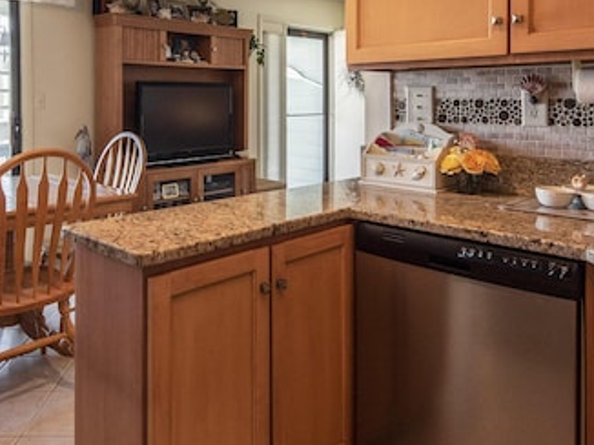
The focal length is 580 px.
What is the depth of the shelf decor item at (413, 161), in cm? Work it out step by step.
Edges: (362, 149), (447, 149)
Real span ≈ 31.0 cm
Apparent span = 447 − 362 = 85 px
Depth = focal length × real span ÷ apparent span = 580 × 31.0 ÷ 85 = 211.5 cm
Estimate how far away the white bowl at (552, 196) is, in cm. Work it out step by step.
Edges: (534, 191), (575, 194)
Real span ≈ 12.1 cm
Apparent span = √((575 − 534)² + (194 − 191)²) = 41 px
Depth = focal length × real span ÷ apparent span = 580 × 12.1 ÷ 41 = 171.2 cm
